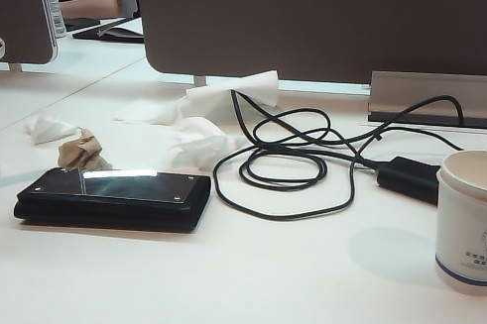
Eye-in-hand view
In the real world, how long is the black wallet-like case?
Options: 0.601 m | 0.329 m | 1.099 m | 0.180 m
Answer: 0.180 m
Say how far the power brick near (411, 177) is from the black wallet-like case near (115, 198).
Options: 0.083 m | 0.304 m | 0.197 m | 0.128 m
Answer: 0.304 m
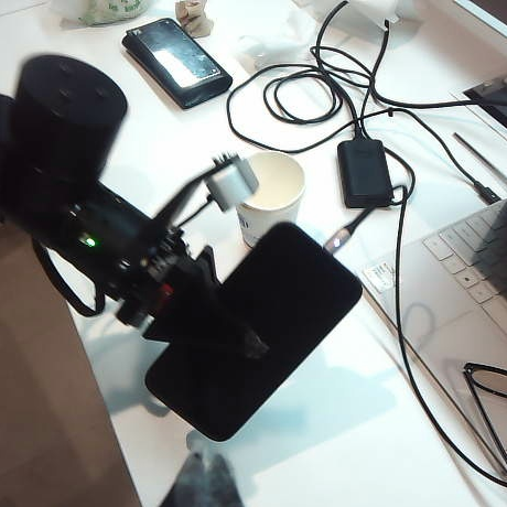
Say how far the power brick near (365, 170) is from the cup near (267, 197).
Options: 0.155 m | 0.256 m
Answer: 0.155 m
